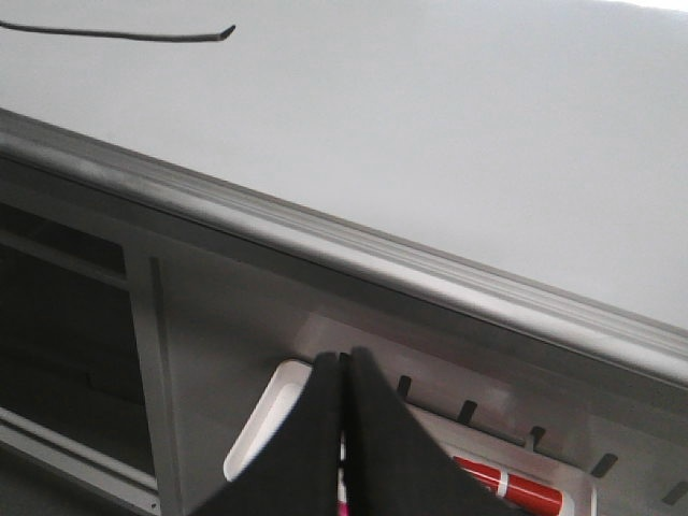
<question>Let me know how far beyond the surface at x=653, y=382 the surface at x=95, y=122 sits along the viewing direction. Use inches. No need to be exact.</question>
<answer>2 in</answer>
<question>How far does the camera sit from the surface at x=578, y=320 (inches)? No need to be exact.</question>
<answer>8 in</answer>
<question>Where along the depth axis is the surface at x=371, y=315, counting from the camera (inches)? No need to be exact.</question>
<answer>10 in</answer>
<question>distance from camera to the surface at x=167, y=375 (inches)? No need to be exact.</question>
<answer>15 in</answer>
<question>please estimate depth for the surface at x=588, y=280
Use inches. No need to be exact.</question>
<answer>8 in</answer>
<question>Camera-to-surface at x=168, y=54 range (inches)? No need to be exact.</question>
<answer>10 in</answer>
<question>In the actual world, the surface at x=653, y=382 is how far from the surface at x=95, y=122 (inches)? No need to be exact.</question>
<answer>10 in</answer>
